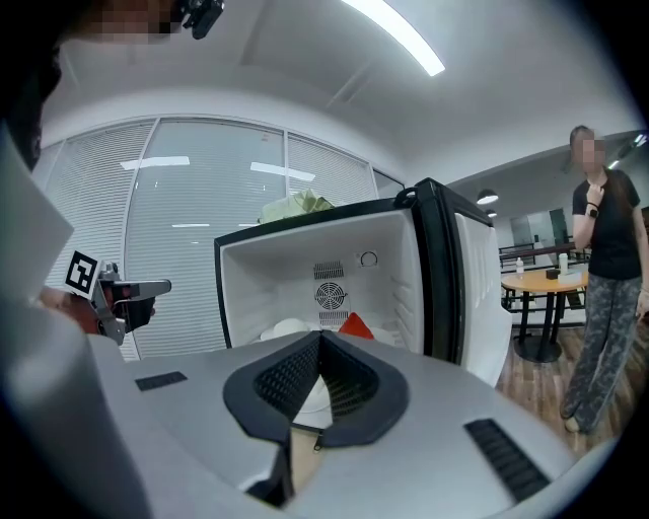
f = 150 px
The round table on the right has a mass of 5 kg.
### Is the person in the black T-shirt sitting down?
No, they are standing.

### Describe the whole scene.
A wide, fisheye view looks past a grey gripper with dark jaws toward an open, white-lined container with a black frame, in front of windows with blinds. A person in a black top and patterned trousers stands on the right near a round table, and part of another person shows at the left edge. Long bright lights hang overhead and the floor on the right looks like wood.

### Give me the direct distance from the point at 409,154 to the point at 355,326.
3.101 metres

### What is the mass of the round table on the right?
5 kg

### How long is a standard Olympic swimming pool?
50 metres

